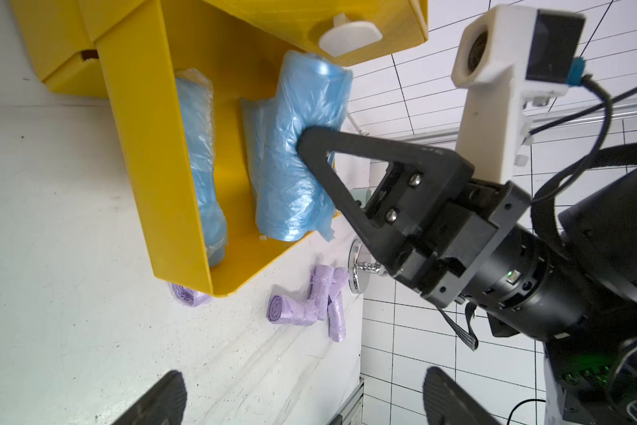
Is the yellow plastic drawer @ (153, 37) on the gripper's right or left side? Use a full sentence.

Relative to my fingers, the yellow plastic drawer @ (153, 37) is on my left.

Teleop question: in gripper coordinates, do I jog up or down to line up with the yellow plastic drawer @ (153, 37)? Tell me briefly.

It's up.

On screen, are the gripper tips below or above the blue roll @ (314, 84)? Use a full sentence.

The gripper tips appear below the blue roll @ (314, 84) in the frame.

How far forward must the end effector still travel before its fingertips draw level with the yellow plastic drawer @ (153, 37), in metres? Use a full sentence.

Depth-wise, along the approach, the yellow plastic drawer @ (153, 37) lies in front of the fingers by 0.074 m.

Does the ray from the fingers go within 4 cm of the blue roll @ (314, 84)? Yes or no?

No

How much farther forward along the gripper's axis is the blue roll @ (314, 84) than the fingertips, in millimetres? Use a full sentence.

Ignoring sideways offset, the blue roll @ (314, 84) is ahead of the fingertips along the gripper's axis by 93 mm.

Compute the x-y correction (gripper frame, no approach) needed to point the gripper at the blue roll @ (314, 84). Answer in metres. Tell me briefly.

Move the gripper 0.009 m right and 0.091 m up.

